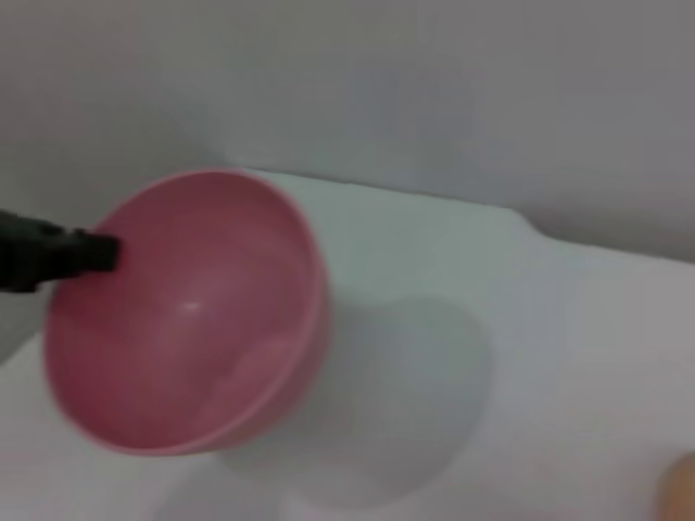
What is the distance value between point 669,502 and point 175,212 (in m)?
0.31

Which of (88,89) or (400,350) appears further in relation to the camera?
(88,89)

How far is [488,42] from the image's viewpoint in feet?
1.29

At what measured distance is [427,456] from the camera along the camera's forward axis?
35.8 cm

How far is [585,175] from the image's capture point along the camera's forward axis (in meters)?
0.42

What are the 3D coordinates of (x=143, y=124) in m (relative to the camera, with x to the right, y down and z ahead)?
(-0.237, -0.155, 0.742)

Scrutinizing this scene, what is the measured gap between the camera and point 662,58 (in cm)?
33.2

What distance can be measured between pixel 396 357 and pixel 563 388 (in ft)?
0.35

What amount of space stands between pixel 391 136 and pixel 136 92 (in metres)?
0.34

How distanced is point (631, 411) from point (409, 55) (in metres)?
0.26

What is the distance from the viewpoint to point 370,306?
46.7 cm

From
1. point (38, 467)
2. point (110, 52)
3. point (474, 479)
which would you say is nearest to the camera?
point (474, 479)

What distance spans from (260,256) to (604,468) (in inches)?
9.16

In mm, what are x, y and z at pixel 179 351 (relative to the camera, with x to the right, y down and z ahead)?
(-112, 57, 422)

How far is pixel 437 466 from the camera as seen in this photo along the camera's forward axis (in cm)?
35.1

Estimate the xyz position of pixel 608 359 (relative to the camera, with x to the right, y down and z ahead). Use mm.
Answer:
(137, 53, 357)

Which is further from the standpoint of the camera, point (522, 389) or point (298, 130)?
point (298, 130)

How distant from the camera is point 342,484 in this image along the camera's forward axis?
367 millimetres

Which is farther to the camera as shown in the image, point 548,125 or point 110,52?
point 110,52

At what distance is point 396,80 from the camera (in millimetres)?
468

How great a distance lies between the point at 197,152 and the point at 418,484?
51.7 cm

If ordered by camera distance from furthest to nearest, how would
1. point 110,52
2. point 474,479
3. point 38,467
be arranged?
point 110,52
point 38,467
point 474,479

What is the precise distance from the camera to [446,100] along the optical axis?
45.0 centimetres
